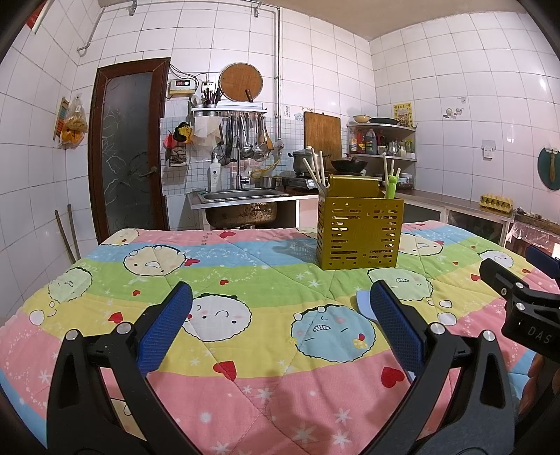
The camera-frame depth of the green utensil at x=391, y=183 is 38.8 cm.
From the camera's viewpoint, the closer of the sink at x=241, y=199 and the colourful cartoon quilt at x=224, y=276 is the colourful cartoon quilt.
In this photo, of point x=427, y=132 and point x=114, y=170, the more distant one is point x=427, y=132.
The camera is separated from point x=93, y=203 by 121.3 cm.
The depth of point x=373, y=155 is 191.8 cm.
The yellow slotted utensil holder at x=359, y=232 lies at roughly 35.7 cm from the camera.
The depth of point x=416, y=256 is 39.3 cm.
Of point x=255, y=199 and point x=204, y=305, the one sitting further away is point x=255, y=199.
